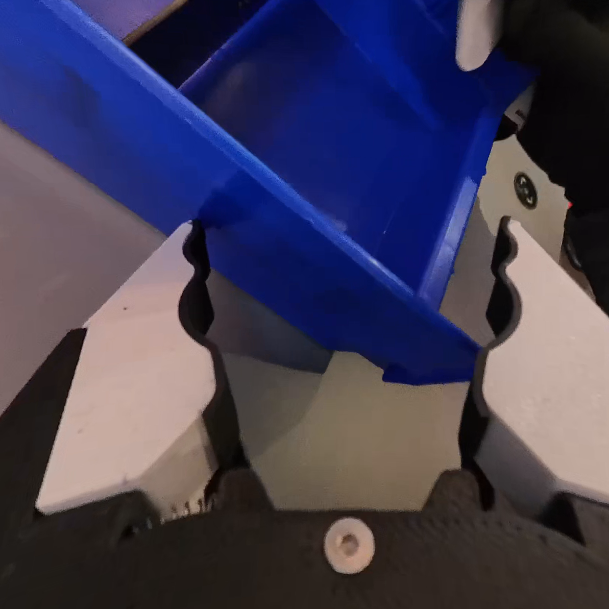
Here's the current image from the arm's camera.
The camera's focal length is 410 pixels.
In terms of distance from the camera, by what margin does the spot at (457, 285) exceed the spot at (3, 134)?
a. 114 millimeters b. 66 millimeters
a
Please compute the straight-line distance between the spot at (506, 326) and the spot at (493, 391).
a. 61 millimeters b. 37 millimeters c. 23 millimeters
c
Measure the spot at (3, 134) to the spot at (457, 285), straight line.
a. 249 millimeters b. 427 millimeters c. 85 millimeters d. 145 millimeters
a
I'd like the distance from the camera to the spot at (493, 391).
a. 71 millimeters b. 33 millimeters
a
